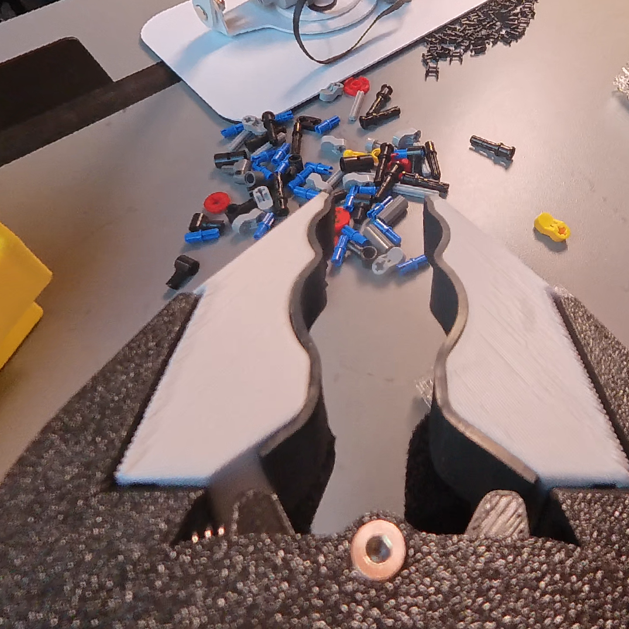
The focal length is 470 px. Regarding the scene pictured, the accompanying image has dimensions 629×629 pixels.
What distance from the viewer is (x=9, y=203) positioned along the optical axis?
27.4 centimetres

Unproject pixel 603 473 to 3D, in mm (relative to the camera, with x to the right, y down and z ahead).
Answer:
(40, 21, 62)

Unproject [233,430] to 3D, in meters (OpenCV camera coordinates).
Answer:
(-0.011, 0.016, 0.075)

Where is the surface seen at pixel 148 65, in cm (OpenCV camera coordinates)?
(-11.0, -17.1, 32.2)

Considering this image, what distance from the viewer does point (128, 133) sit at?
0.288m

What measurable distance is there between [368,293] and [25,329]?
14.4cm

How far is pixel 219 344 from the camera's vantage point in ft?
0.292

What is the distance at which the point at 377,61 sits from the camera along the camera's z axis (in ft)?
0.906

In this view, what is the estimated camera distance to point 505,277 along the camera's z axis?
95mm

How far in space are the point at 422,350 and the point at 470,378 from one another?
111 mm

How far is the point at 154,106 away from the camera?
29.7 centimetres

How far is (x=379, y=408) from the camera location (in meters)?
0.179

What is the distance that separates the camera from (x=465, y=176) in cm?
22.2

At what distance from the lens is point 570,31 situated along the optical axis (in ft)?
0.859
